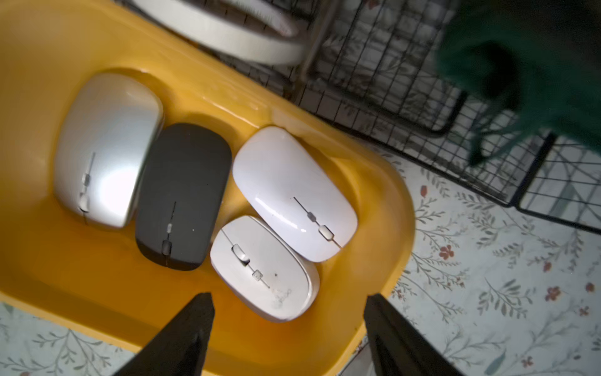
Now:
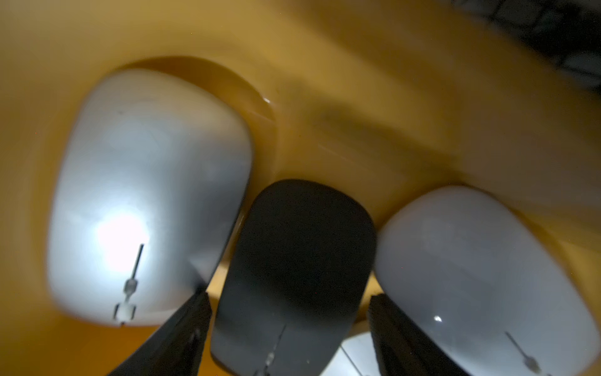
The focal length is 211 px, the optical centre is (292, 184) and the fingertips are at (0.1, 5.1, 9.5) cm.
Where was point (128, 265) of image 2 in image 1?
[87, 167]
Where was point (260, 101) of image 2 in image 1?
[167, 87]
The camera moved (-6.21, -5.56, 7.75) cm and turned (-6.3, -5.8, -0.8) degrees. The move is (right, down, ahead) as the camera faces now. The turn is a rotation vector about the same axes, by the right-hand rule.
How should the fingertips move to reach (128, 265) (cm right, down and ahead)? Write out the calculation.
In image 1: (87, 167)
Lens distortion: small
Corrected for the turn = (87, 167) rotated by (6.3, 5.8, 0.8) degrees = (123, 143)
Disparity in y = 143 − 265 = -122 px
Pixels from centre = 143 − 184 = -41 px
Depth = (focal length × move down − pixels from centre × move ahead) / disparity = (211 × (-5.56) − (-41) × 7.75) / (-122) = (-1173.16 − (-317.75)) / (-122) = -855.41 / (-122) = 7.0 cm
Right of the camera ≈ -5.4 cm
Down from the camera ≈ 2.5 cm
From the fingertips = (right, down, depth) − fingertips = (-5.4, 2.5, 7.0) − (0.1, 5.1, 9.5) = (-5.5, -2.6, -2.5) cm
Is that point where the fingertips would close? no
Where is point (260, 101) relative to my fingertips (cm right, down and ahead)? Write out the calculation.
In image 1: (167, 87)
Lens distortion: small
Corrected for the turn = (167, 87) rotated by (6.3, 5.8, 0.8) degrees = (190, 62)
Disparity in x = 190 − 260 = -70 px
Pixels from centre = 190 − 292 = -102 px
Depth = (focal length × move right − pixels from centre × move ahead) / disparity = (211 × (-6.21) − (-102) × 7.75) / (-70) = (-1310.31 − (-790.5)) / (-70) = -519.81 / (-70) = 7.4 cm
Right of the camera ≈ -1.1 cm
Down from the camera ≈ -2.7 cm
From the fingertips = (right, down, depth) − fingertips = (-1.1, -2.7, 7.4) − (0.1, 5.1, 9.5) = (-1.2, -7.8, -2.1) cm
Is that point where the fingertips would close? no
